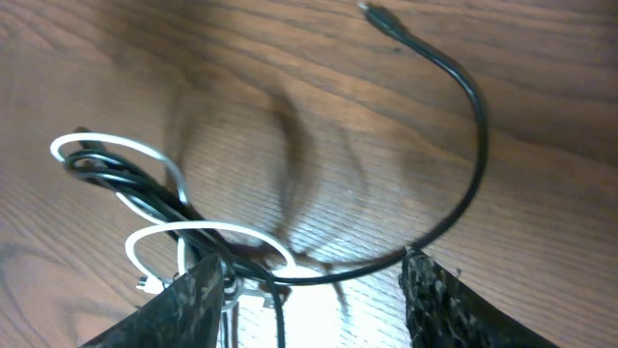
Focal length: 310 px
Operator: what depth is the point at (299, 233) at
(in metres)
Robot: Around 0.199 metres.
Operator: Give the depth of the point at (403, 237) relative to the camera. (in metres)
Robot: Roughly 0.177 metres from the viewpoint.
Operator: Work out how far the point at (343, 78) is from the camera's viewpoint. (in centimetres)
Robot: The camera is 19.3 centimetres from the point at (343, 78).
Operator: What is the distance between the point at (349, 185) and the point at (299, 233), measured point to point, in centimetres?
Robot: I get 4.4 centimetres.
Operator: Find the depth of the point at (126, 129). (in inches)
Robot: It's about 10.1 inches away.
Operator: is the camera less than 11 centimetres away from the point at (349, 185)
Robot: no
